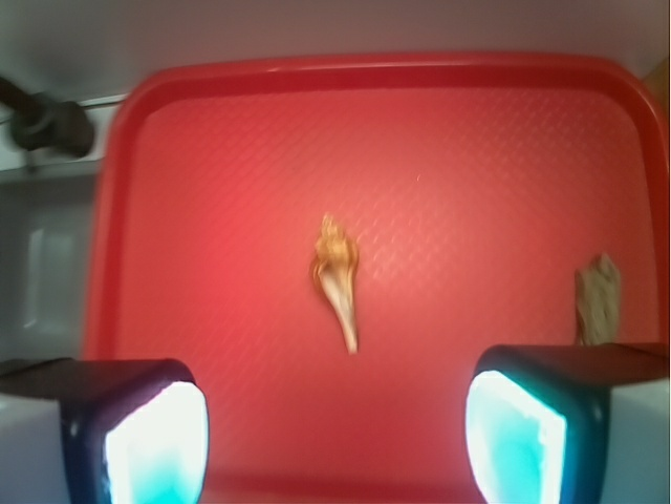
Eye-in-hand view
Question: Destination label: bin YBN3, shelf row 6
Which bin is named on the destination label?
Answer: Bin YBN3

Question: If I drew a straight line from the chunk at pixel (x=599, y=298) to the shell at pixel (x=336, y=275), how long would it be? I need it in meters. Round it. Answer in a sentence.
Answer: They're about 0.18 m apart.

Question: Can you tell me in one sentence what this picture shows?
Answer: A gripper's two fingers, with bright bluish-white glowing pads, are over a red textured tray holding a golden-brown spiral shell and a rough tan-grey piece near the right edge.

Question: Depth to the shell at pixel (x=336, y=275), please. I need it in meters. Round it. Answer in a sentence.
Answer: The shell at pixel (x=336, y=275) sits about 0.23 m away.

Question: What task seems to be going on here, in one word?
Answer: Picking

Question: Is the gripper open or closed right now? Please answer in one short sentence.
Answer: The gripper is open.

